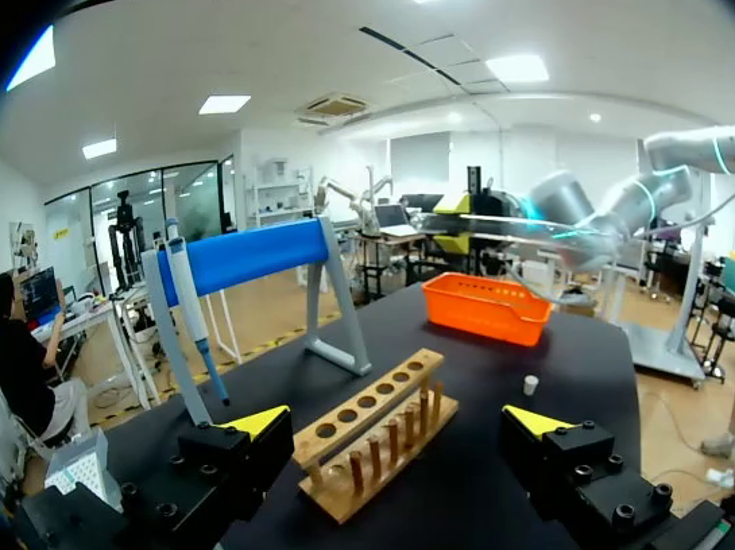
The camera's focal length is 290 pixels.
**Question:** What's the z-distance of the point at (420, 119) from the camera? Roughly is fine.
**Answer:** The point at (420, 119) appears at a camera distance of 441 cm.

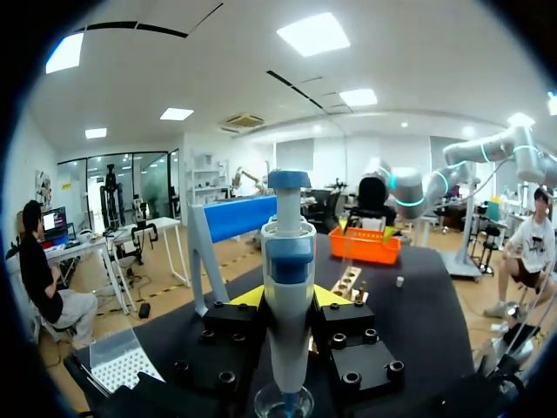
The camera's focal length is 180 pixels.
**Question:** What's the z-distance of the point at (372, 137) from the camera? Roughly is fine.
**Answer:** The point at (372, 137) appears at a camera distance of 461 cm.

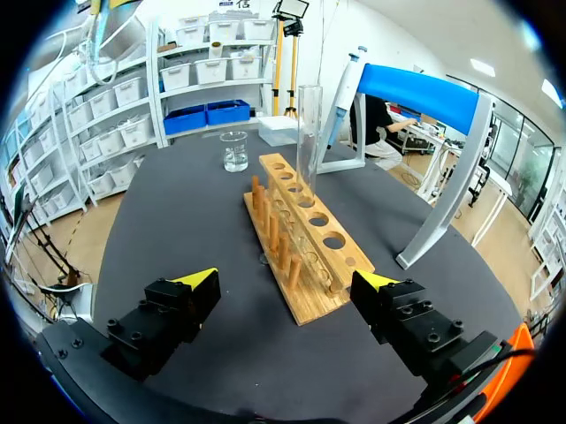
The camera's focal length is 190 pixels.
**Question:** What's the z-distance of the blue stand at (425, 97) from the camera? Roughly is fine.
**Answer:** The blue stand at (425, 97) appears at a camera distance of 18 cm.

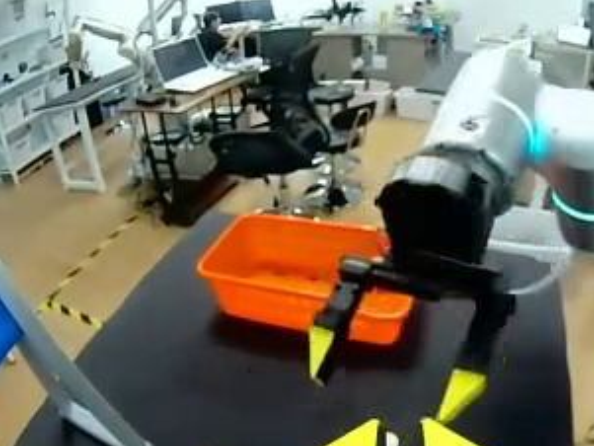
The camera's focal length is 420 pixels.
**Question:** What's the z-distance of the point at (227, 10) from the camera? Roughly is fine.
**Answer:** The point at (227, 10) appears at a camera distance of 521 cm.

